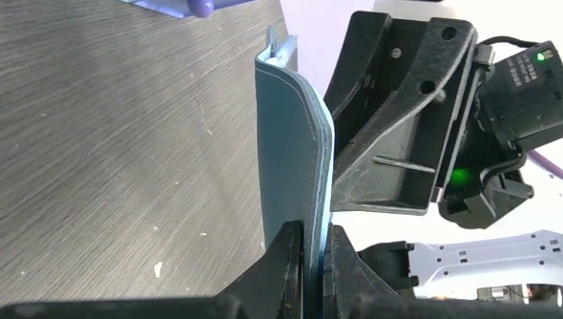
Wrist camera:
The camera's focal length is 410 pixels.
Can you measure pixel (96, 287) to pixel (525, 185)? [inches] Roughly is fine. 13 inches
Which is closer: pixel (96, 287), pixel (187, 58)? pixel (96, 287)
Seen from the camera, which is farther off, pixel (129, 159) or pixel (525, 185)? pixel (525, 185)
